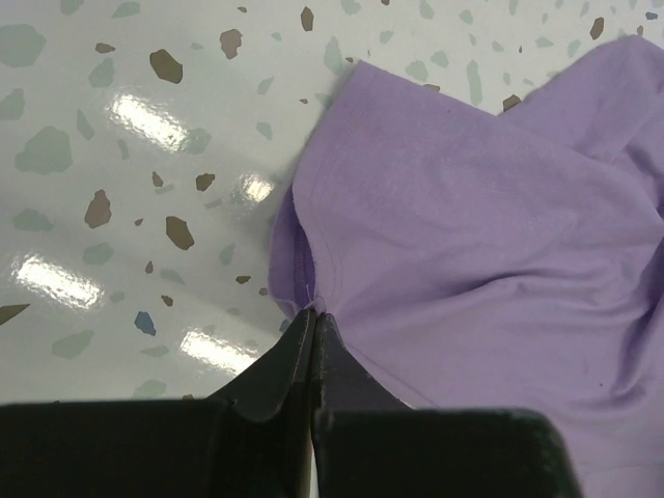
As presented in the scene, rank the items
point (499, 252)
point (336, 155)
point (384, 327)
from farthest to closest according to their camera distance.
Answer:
point (499, 252) → point (384, 327) → point (336, 155)

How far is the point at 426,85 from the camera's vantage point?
0.921 feet

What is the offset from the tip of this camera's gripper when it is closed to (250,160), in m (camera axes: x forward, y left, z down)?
(0.095, 0.045, -0.080)

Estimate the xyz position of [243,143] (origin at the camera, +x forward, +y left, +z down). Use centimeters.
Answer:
(24.0, 5.7, -6.5)

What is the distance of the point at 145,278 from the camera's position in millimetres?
229

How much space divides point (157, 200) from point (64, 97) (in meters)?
0.067

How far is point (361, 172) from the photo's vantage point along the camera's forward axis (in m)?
0.264

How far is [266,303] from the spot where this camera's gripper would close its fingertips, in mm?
115

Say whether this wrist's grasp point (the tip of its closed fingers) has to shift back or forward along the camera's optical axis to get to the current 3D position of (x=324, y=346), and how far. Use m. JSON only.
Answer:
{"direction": "back", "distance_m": 0.043}

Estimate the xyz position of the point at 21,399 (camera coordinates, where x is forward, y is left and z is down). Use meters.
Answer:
(0.213, 0.169, 0.079)

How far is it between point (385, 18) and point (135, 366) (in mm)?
268

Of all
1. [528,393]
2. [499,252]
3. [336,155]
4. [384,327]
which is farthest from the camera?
[528,393]

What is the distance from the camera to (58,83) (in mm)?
203

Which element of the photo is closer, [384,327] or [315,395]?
[315,395]

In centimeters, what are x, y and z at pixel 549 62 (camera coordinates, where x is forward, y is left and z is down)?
(32.0, -16.8, -15.1)

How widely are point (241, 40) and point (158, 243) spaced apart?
0.415 feet

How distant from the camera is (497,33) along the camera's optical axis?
298mm

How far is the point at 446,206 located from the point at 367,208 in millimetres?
60

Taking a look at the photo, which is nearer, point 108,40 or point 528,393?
point 108,40

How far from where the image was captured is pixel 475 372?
318 millimetres

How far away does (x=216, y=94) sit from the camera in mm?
232

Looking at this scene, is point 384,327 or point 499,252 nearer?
point 384,327

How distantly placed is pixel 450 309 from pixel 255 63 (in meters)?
0.209

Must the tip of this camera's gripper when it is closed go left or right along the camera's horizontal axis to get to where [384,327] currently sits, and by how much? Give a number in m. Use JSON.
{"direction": "right", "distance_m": 0.040}

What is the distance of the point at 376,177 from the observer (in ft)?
0.879

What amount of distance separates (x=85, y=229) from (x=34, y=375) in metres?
0.082

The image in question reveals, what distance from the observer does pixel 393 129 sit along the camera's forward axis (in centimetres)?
26.8
